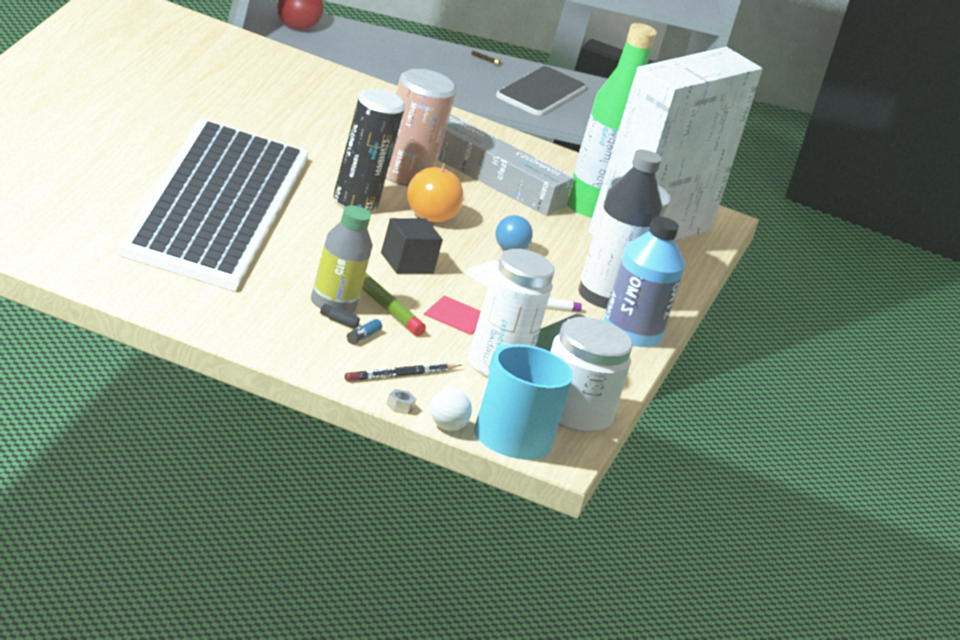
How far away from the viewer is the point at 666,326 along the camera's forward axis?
13.139 feet

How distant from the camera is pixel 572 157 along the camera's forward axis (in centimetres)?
433.1

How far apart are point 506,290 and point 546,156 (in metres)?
0.594

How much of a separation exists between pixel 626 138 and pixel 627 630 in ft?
2.910

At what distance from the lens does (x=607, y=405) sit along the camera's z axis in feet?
12.250

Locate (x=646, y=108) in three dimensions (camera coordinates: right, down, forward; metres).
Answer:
(0.186, -0.237, 4.069)

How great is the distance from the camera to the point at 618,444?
3758mm

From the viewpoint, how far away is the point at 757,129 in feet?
20.596

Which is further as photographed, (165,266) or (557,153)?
(557,153)

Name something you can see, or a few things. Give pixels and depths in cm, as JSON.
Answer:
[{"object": "bottle", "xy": [621, 225], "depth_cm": 395.7}, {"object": "cube", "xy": [411, 246], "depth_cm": 393.8}]

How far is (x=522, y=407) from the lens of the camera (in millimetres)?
3635

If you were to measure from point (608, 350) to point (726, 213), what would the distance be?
2.085ft

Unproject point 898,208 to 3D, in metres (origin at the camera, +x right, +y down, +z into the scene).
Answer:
(0.691, -0.184, 5.998)

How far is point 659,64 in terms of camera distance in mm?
4087

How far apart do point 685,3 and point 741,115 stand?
0.846 m

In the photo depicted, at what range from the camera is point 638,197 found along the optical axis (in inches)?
155.41

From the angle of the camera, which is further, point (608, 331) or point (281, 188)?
point (281, 188)

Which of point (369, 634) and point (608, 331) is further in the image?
point (369, 634)
